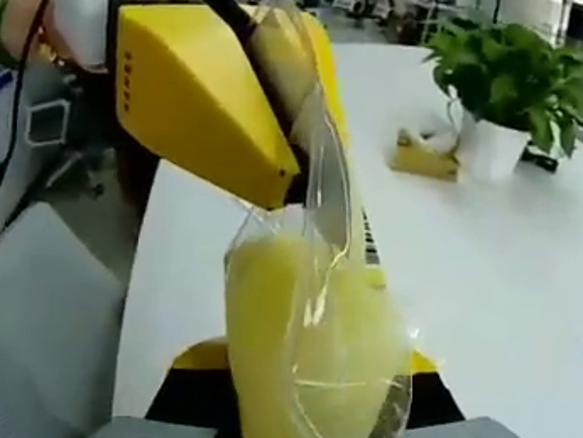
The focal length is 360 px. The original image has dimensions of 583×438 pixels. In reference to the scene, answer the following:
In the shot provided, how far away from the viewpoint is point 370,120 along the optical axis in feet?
2.835

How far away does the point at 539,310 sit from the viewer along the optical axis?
0.403 meters

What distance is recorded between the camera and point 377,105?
3.130ft

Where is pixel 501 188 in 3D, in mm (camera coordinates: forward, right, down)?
(635, 424, -53)

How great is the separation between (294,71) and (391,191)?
1.930ft

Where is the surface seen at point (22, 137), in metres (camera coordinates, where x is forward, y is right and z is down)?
(1.710, -1.673, -0.444)

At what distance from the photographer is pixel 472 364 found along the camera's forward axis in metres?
0.356

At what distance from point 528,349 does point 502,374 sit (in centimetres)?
5.7

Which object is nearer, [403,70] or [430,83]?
[430,83]

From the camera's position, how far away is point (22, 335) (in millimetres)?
270

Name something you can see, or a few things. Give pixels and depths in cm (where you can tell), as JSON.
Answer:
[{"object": "white table", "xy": [524, 288], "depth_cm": 43.7}, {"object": "clear bag", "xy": [313, 355]}, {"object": "potted plant", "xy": [506, 93], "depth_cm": 47.9}]

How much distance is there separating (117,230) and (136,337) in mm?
1498

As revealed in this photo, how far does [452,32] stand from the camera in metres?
0.575

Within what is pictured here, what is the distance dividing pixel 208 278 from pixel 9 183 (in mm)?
2016

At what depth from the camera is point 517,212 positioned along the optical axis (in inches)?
22.63

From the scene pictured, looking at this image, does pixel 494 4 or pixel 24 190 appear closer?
pixel 24 190

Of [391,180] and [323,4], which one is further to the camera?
[323,4]

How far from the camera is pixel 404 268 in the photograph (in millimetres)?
481
